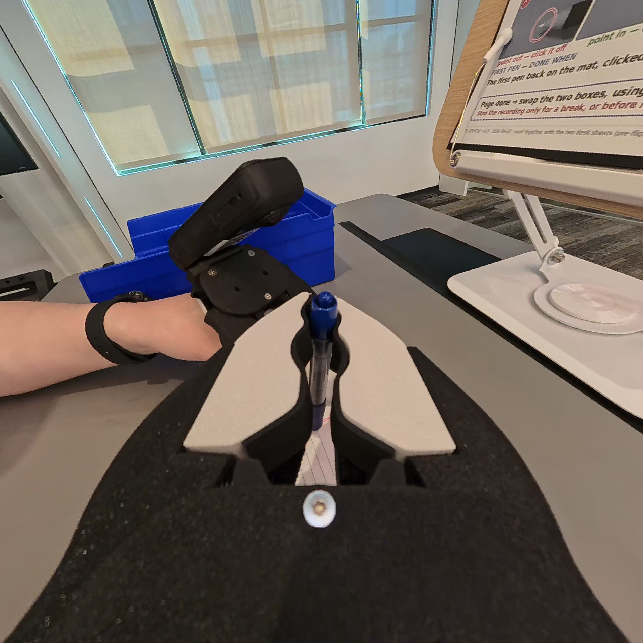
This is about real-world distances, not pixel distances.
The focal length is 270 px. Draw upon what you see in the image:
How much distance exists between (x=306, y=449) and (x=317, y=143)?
9.651 feet

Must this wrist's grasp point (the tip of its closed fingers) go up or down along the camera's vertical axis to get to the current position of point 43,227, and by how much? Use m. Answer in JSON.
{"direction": "up", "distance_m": 0.680}

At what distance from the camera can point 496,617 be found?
0.04 m

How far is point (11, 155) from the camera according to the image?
41.69 inches

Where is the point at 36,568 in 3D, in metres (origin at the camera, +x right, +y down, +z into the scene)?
(-0.172, 0.149, 0.162)

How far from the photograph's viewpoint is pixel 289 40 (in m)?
2.15

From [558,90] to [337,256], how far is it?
0.30m

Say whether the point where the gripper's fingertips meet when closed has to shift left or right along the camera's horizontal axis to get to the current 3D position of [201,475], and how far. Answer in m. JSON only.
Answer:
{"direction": "left", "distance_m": 0.024}

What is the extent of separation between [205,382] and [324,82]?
312.4 cm

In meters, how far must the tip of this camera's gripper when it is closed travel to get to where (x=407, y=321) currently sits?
0.17

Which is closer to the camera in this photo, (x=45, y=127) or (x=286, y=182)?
(x=286, y=182)

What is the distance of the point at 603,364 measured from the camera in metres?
0.21

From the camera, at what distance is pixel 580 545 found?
0.448ft

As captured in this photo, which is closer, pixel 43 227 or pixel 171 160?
pixel 43 227

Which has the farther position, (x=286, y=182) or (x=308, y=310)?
(x=286, y=182)

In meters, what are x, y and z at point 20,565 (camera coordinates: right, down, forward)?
(-0.184, 0.150, 0.165)

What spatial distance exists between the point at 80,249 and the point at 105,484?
2.91 meters

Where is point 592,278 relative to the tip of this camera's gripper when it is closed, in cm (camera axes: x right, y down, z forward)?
(29.7, -3.7, 15.2)

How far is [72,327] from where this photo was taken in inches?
9.42

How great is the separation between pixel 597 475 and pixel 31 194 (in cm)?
298.0

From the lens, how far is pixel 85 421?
0.25m

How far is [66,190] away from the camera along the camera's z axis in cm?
196.6

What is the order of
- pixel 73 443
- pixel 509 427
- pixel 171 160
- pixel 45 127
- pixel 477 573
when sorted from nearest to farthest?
pixel 477 573, pixel 509 427, pixel 73 443, pixel 45 127, pixel 171 160

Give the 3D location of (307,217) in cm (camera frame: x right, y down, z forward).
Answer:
(-1.6, -12.0, 31.1)

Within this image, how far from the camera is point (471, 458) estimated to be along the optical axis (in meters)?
0.06

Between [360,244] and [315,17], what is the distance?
2825mm

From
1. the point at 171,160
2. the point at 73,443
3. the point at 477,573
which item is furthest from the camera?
the point at 171,160
